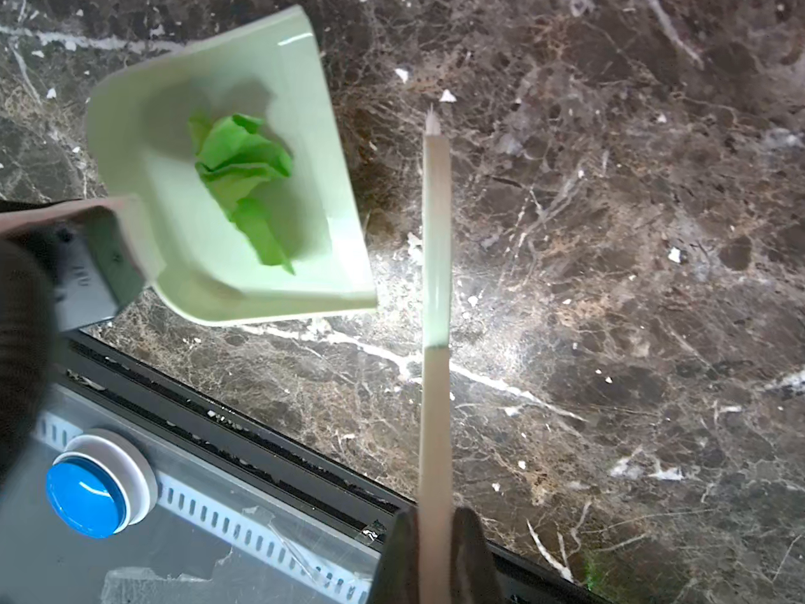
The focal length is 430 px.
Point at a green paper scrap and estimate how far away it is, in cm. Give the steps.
Location: (241, 159)
Edge pixels: (221, 209), (291, 161)
Apparent span = sqrt((291 - 221)**2 + (209 - 161)**2) = 85 px
Actual span ~ 4.2 cm
Depth = focal length * actual span / apparent span = 430 * 4.2 / 85 = 21.2 cm
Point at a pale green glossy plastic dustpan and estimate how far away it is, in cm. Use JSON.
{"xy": [253, 72], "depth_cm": 21.0}
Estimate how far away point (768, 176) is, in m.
0.216
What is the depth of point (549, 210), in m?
0.244
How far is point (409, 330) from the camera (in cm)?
28.4
